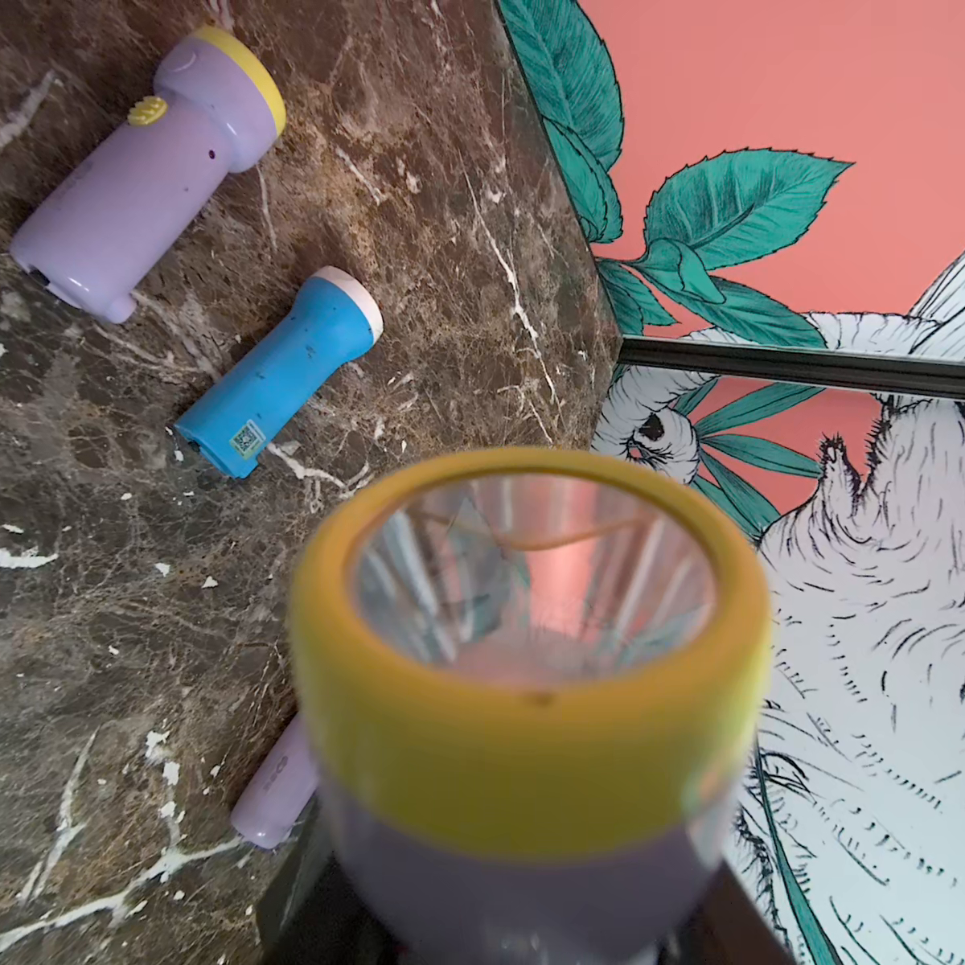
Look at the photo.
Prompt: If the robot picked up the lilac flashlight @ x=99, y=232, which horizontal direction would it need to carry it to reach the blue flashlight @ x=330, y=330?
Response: Right.

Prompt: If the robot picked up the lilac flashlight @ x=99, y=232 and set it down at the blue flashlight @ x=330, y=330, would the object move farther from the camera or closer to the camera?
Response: Farther.

